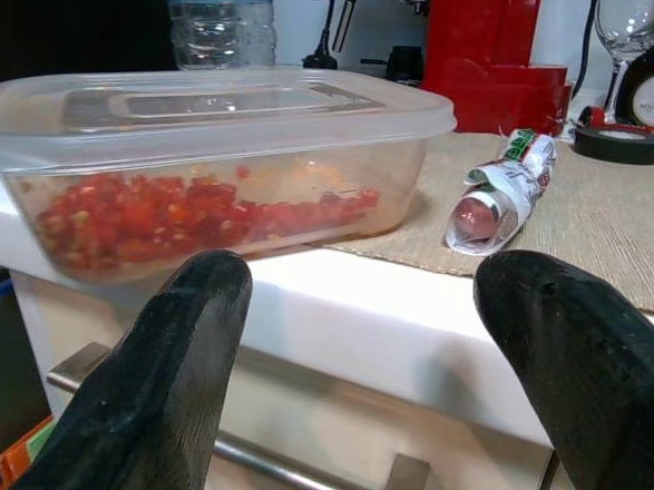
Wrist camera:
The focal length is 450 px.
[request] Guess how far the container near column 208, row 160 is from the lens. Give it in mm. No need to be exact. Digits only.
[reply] 144
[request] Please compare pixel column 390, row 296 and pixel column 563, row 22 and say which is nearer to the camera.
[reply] pixel column 390, row 296
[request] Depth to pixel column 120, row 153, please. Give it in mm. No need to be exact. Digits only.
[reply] 131
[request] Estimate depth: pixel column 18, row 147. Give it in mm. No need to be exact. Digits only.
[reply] 122
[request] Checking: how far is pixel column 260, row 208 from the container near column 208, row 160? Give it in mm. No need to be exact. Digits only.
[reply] 32
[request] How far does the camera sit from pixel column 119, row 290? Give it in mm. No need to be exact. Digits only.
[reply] 182
